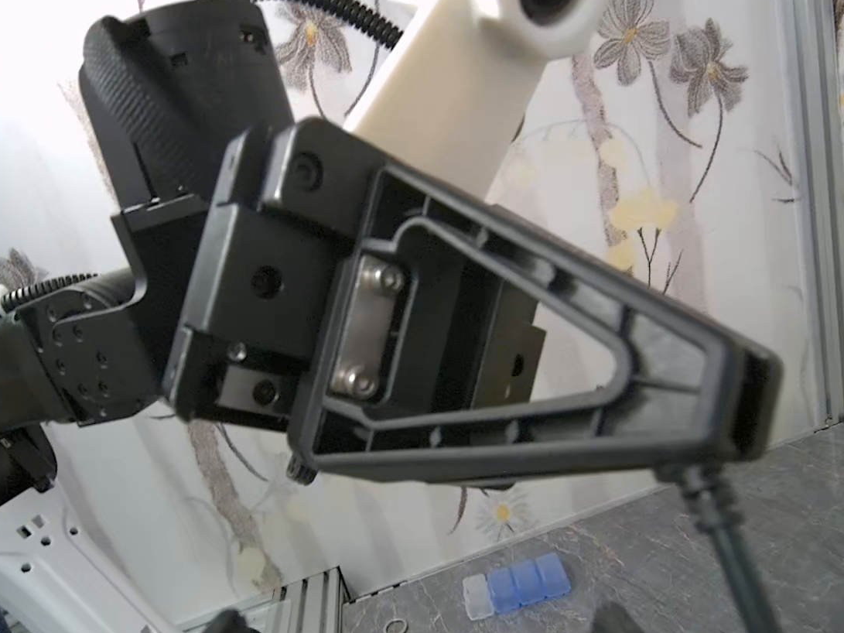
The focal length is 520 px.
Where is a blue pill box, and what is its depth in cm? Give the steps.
Position in the image: (521, 583)
Opposite edges: (463, 602), (567, 571)
Span in the image = sqrt((567 - 463)^2 + (602 - 571)^2) = 109 px
Physical span ≈ 12.0 cm
Depth = focal length * physical span / span in the image = 520 * 12.0 / 109 = 57.2 cm
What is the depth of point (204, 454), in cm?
68.3
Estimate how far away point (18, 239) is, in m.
0.598
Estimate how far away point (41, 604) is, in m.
0.344
